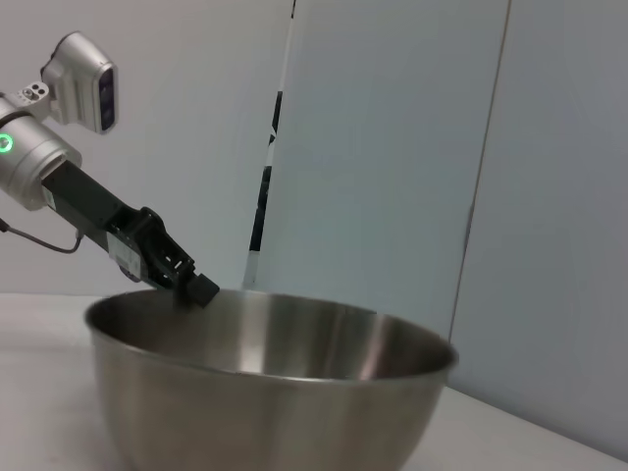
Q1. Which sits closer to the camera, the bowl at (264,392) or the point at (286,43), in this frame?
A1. The bowl at (264,392).

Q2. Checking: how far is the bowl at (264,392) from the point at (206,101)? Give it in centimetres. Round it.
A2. 66 centimetres.

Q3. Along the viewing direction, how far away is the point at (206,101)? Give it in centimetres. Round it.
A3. 85 centimetres.

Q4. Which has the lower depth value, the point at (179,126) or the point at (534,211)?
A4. The point at (534,211).

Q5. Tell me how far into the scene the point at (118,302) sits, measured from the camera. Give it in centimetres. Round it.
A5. 39 centimetres.

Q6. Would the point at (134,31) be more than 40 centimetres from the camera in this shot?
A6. Yes.

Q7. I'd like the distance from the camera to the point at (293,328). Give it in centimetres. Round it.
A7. 48 centimetres.

